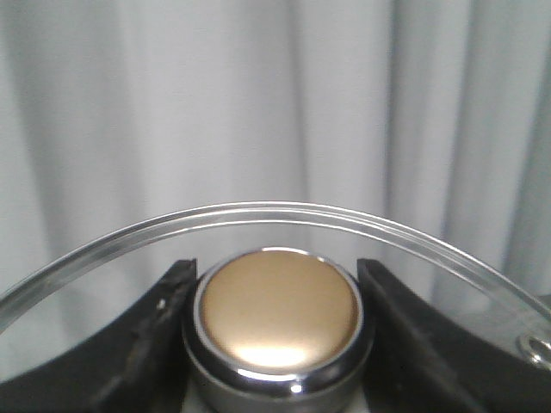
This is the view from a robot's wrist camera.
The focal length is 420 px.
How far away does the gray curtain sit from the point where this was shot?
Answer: The gray curtain has a depth from the camera of 50.3 cm.
